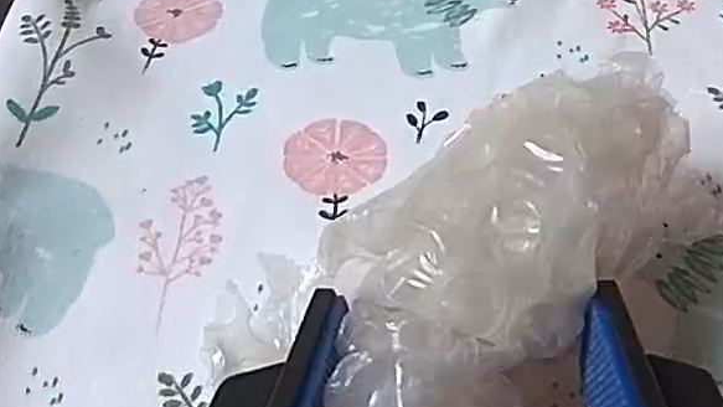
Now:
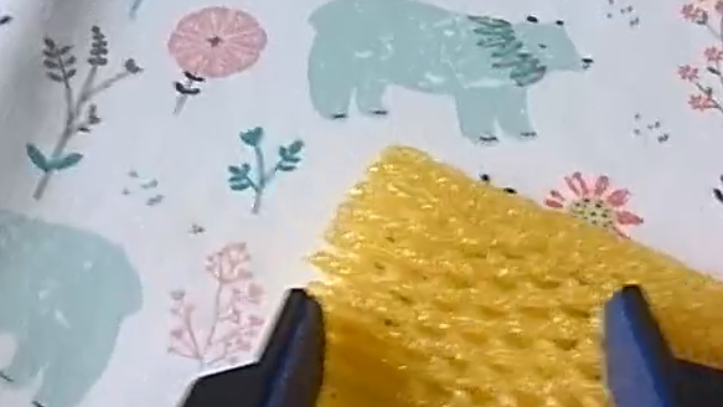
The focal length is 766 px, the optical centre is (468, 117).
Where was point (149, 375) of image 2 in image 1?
out of view
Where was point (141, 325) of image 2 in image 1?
out of view
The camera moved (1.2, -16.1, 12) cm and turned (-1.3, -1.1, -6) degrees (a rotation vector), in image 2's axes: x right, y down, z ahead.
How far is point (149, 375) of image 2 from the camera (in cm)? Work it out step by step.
Same point in image 1: out of view, so can't triangulate
Depth: about 12.5 cm
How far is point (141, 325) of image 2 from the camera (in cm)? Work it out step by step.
Same point in image 1: out of view, so can't triangulate
Depth: about 13.0 cm
